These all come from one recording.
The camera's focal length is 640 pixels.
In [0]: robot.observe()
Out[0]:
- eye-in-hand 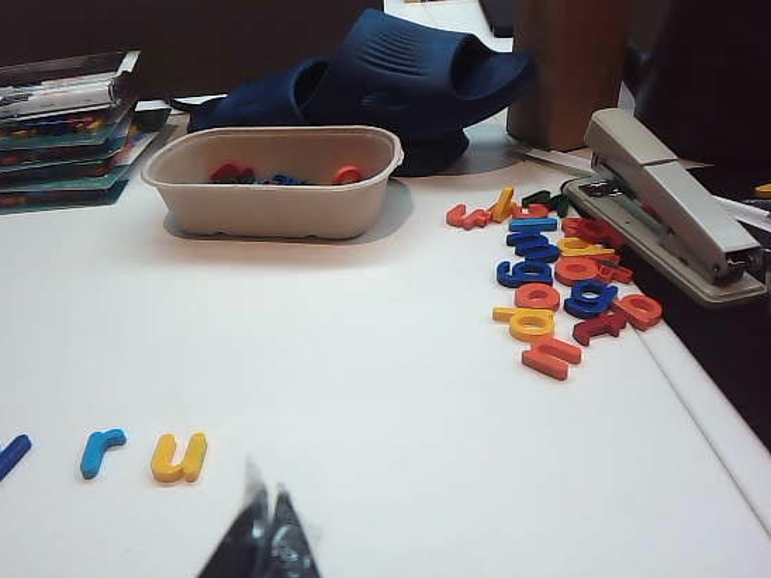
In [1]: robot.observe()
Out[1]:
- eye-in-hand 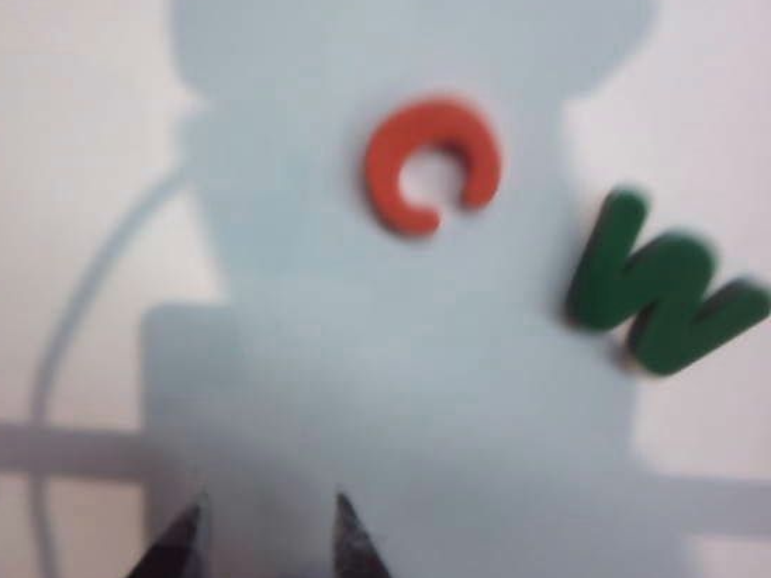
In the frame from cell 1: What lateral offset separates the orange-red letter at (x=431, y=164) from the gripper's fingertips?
Right: 0.026 metres
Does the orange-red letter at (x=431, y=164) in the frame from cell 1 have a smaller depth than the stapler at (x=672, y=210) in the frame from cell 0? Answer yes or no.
Yes
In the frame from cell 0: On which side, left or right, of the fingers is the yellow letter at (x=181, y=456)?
Left
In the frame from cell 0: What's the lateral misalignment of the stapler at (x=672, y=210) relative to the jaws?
Right: 0.202 metres
